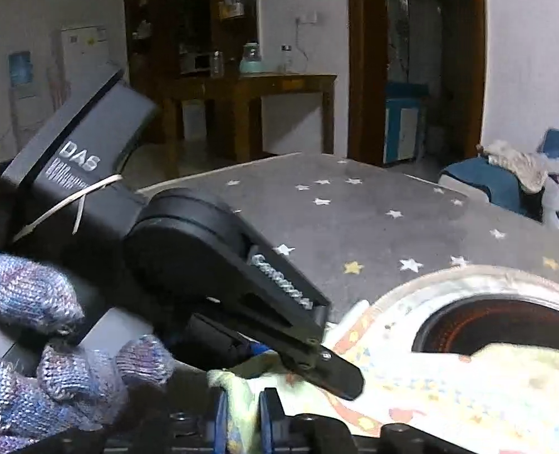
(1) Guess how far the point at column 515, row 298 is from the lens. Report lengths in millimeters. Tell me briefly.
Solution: 347 millimetres.
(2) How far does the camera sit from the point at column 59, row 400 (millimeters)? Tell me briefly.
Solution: Estimated at 111 millimetres.
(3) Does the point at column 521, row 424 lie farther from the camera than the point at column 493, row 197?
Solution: nope
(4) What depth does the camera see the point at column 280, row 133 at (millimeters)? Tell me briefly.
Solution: Depth: 2954 millimetres.
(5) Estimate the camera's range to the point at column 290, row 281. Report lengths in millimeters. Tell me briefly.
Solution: Somewhere near 155 millimetres.
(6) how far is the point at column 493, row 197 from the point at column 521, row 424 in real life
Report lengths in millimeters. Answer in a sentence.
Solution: My estimate is 1141 millimetres.
